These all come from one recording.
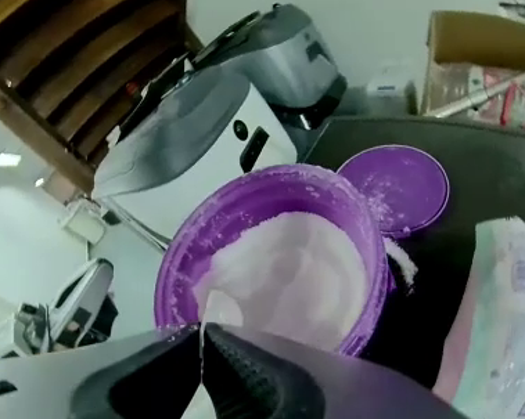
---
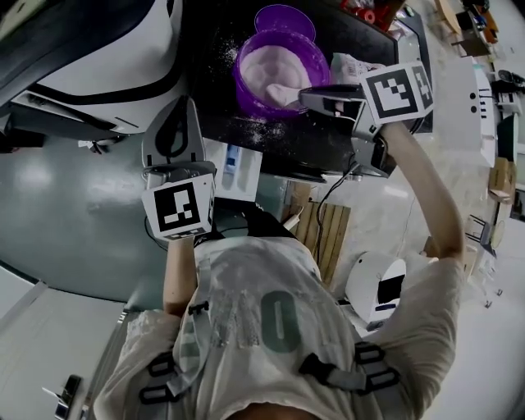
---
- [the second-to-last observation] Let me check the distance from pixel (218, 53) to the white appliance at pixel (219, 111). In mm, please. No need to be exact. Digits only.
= 565
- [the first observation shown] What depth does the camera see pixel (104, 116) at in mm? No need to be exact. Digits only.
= 1219
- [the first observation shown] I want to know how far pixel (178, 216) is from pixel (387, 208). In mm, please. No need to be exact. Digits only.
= 416
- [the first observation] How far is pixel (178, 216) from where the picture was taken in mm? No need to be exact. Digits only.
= 471
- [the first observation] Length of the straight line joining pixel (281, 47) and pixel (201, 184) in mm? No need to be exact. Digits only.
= 691
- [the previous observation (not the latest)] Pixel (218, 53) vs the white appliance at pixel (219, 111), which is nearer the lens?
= white appliance at pixel (219, 111)
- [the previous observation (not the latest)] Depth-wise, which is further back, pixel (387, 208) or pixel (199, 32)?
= pixel (199, 32)
